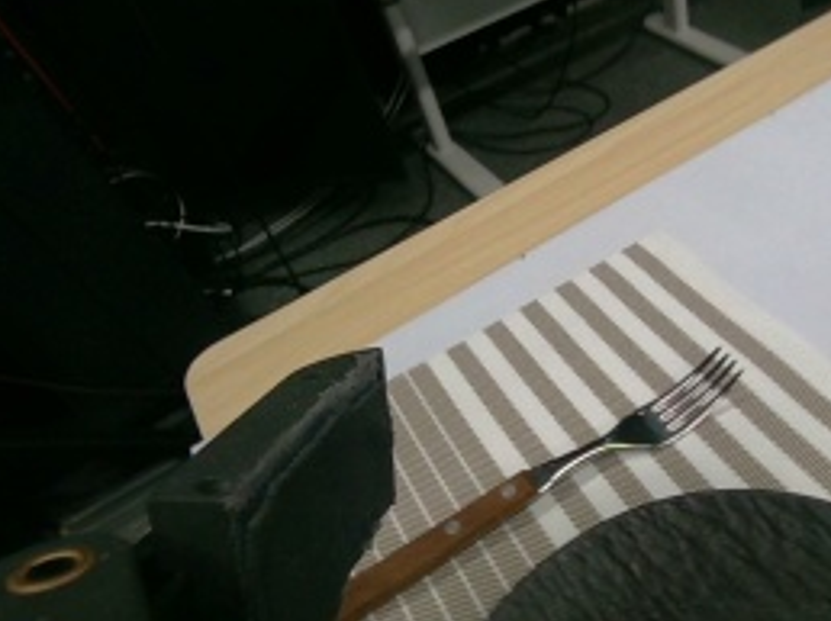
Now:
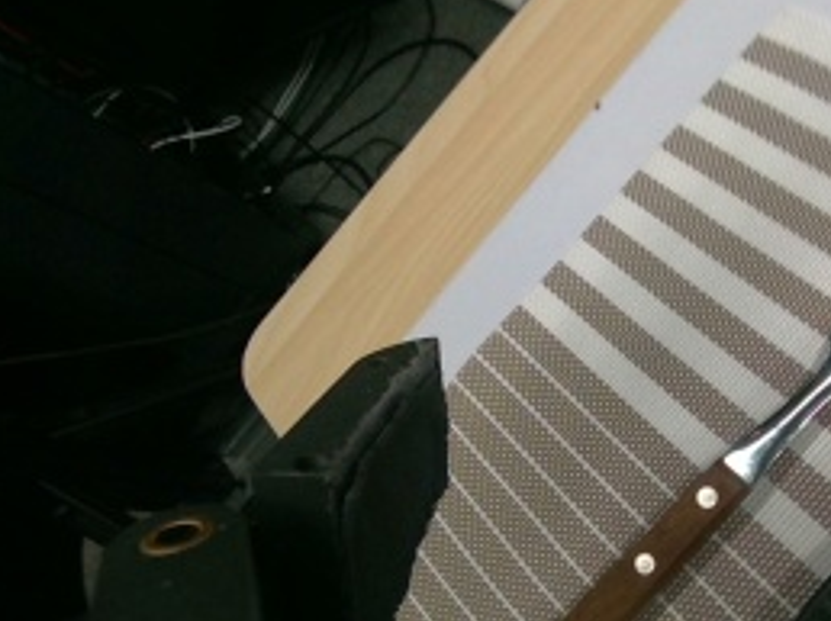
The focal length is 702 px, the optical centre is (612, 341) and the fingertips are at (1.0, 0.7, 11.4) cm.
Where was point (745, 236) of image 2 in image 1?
[589, 352]
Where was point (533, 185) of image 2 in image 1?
[462, 293]
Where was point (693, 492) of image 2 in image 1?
[500, 488]
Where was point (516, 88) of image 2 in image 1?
[473, 235]
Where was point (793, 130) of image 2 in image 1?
[638, 299]
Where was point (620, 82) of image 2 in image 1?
[542, 246]
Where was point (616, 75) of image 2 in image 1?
[541, 242]
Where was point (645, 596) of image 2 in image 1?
[444, 558]
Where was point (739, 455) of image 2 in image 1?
[536, 474]
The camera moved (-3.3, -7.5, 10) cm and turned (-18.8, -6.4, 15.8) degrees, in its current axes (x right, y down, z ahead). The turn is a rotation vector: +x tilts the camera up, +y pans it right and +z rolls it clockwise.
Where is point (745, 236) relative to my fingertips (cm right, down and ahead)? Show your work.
Same point in image 1: (589, 352)
Lens distortion: small
Corrected for the turn = (589, 352) rotated by (18.8, 6.4, -15.8) degrees = (639, 112)
Disparity in y = 112 − 236 = -124 px
Pixels from centre = 112 − 341 = -229 px
Depth = (focal length × move down − pixels from centre × move ahead) ÷ disparity = (702 × (-7.5) − (-229) × 10) ÷ (-124) = (-5265 − (-2290)) ÷ (-124) = -2975 ÷ (-124) = 24.0 cm
Right of the camera = (x − centre x) × depth ÷ focal length = (745 − 612) × 24.0 ÷ 702 = 4.5 cm
Down from the camera = (y − centre y) × depth ÷ focal length = (236 − 341) × 24.0 ÷ 702 = -3.6 cm
Offset = (right, down, depth) − fingertips = (4.5, -3.6, 24.0) − (1.0, 0.7, 11.4) = (3.5, -4.3, 12.6) cm
Between the fingers? no
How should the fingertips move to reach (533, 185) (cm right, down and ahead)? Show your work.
Same point in image 1: (462, 293)
Lens distortion: small
Corrected for the turn = (462, 293) rotated by (18.8, 6.4, -15.8) degrees = (494, 89)
Disparity in y = 89 − 185 = -96 px
Pixels from centre = 89 − 341 = -252 px
Depth = (focal length × move down − pixels from centre × move ahead) ÷ disparity = (702 × (-7.5) − (-252) × 10) ÷ (-96) = (-5265 − (-2520)) ÷ (-96) = -2745 ÷ (-96) = 28.6 cm
Right of the camera = (x − centre x) × depth ÷ focal length = (533 − 612) × 28.6 ÷ 702 = -3.2 cm
Down from the camera = (y − centre y) × depth ÷ focal length = (185 − 341) × 28.6 ÷ 702 = -6.4 cm
Offset = (right, down, depth) − fingertips = (-3.2, -6.4, 28.6) − (1.0, 0.7, 11.4) = (-4.2, -7.1, 17.2) cm
Between the fingers? no
